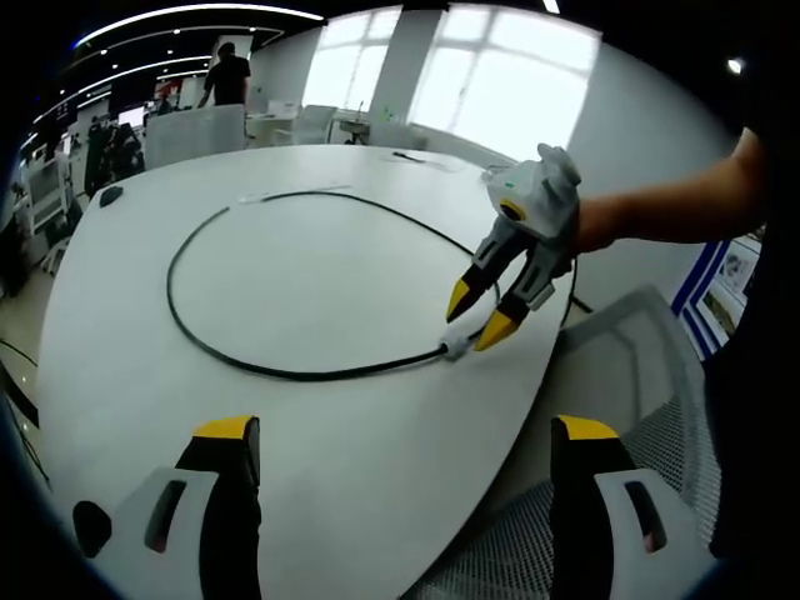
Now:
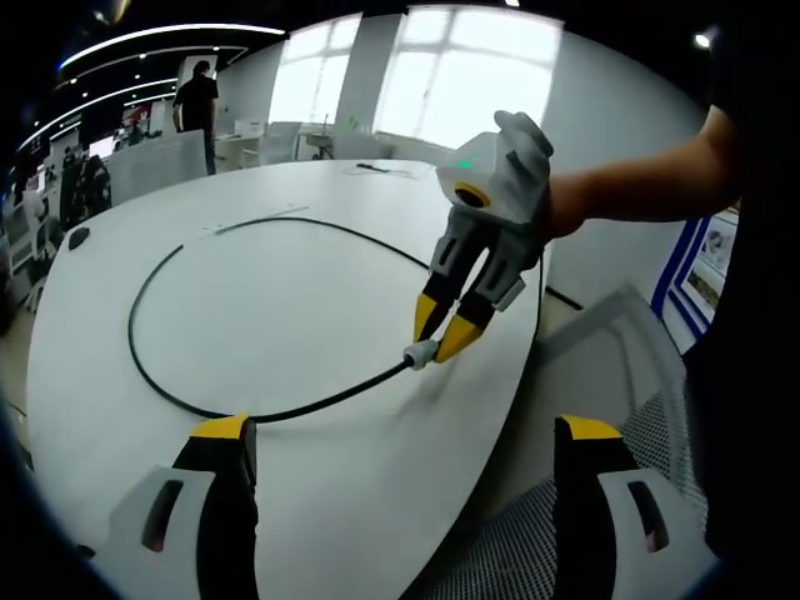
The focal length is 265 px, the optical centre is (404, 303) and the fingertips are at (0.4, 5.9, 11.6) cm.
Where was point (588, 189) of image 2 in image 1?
[619, 211]
